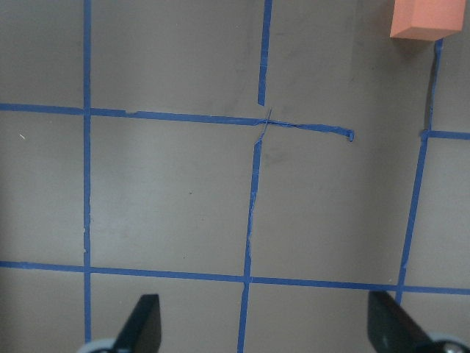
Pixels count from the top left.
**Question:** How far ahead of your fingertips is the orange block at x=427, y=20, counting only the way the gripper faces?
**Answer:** 273 millimeters.

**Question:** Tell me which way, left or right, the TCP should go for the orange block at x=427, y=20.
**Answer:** Right.

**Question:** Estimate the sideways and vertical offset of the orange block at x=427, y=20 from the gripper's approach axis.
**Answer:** 214 millimeters right, 220 millimeters up.

